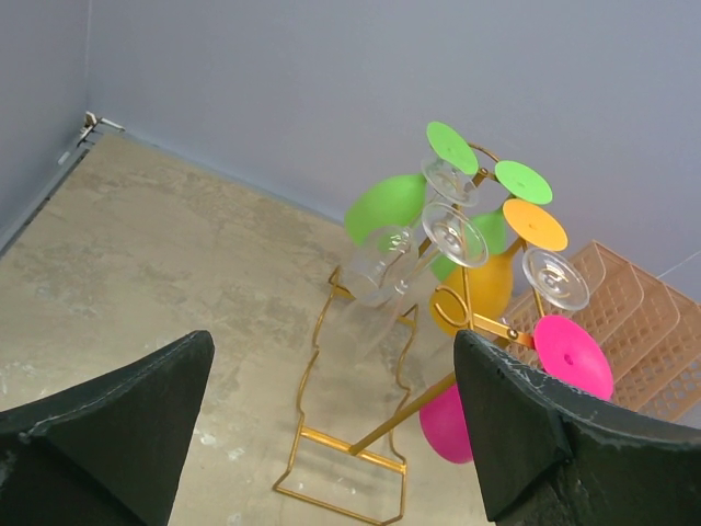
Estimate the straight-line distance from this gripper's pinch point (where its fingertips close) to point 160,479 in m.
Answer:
0.07

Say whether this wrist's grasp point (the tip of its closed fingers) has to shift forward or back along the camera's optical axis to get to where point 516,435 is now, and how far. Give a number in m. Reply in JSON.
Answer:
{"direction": "back", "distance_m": 0.055}

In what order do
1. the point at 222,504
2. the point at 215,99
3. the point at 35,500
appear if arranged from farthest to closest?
1. the point at 215,99
2. the point at 222,504
3. the point at 35,500

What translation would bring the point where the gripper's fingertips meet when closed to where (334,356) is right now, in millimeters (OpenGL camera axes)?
(-24, -111, -498)

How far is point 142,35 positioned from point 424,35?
415 mm

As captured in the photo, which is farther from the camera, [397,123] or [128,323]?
[397,123]

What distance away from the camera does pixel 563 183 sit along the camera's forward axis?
31.15 inches

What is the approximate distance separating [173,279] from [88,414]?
55.5 centimetres

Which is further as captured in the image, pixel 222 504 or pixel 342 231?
pixel 342 231

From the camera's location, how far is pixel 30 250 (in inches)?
20.62

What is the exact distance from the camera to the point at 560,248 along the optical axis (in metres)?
0.42

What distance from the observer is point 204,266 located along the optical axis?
63.0 centimetres

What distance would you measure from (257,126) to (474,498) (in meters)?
0.68

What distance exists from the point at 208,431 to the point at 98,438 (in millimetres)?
463

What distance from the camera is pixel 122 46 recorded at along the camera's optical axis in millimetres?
635

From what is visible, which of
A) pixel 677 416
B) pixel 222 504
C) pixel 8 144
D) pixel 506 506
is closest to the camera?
pixel 506 506

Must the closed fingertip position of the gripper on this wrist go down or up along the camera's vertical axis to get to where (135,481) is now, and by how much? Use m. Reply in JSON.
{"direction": "down", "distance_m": 0.024}

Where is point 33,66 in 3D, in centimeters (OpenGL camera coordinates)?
(-39.3, 24.4, -51.3)

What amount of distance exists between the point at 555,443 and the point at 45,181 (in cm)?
73.4

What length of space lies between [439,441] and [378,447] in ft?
0.66

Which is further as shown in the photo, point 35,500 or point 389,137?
point 389,137

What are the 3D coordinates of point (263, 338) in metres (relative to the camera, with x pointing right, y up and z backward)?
(-0.132, -0.101, -0.606)

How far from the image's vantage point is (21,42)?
47.4 cm

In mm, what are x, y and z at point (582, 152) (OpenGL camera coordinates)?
(398, 200, -743)

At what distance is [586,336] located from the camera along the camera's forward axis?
349 millimetres

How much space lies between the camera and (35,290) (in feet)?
1.64

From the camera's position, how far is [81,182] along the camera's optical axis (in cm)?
61.9
